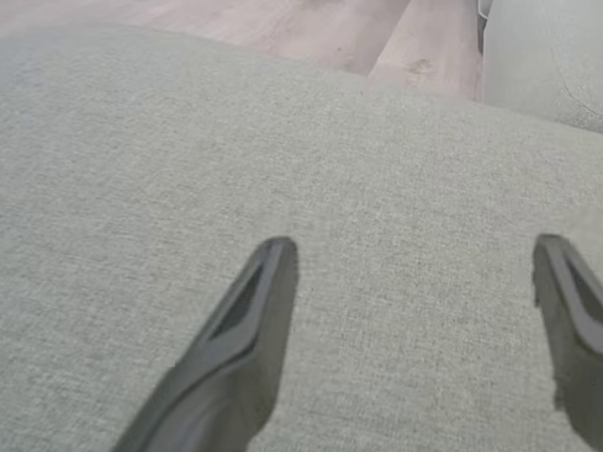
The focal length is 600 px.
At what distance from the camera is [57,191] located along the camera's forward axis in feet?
0.892

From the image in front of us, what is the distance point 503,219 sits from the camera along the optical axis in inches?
11.09

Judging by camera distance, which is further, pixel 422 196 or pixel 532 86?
pixel 532 86

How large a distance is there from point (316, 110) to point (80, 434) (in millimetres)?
235

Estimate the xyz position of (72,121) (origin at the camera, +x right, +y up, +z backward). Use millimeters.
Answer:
(-113, 53, -323)

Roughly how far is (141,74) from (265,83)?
0.246 ft

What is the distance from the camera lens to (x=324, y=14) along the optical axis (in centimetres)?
180.5

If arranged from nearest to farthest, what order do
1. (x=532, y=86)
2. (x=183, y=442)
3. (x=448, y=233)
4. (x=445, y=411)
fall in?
1. (x=183, y=442)
2. (x=445, y=411)
3. (x=448, y=233)
4. (x=532, y=86)

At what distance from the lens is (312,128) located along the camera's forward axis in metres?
0.342

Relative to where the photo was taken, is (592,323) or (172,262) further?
(172,262)

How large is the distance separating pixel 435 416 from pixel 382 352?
3.0cm

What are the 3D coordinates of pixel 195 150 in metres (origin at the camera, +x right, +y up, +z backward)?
(-0.051, 0.037, -0.309)

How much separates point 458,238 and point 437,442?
0.346ft

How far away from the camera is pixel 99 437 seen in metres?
0.182

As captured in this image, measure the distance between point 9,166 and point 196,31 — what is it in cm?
132.1

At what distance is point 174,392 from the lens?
3.03 inches

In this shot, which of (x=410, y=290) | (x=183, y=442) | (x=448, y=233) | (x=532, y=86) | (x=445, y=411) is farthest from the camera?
(x=532, y=86)

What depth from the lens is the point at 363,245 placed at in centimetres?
25.5

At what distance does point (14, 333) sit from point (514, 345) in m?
0.169

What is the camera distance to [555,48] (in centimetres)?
74.5

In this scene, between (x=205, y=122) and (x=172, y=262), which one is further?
(x=205, y=122)

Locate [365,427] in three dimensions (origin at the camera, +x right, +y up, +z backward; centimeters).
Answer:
(2.0, -6.3, -18.7)

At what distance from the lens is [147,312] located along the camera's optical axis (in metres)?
0.219
